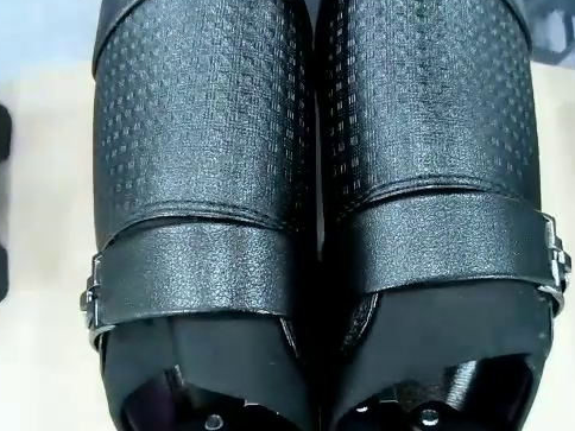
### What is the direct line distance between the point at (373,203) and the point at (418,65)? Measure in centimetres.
3.9 centimetres

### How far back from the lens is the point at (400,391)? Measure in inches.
3.9 inches

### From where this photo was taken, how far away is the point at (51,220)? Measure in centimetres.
32.5 centimetres

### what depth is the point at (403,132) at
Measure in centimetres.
10.5 centimetres

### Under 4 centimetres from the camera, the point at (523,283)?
No

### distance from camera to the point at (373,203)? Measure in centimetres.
10.6 centimetres

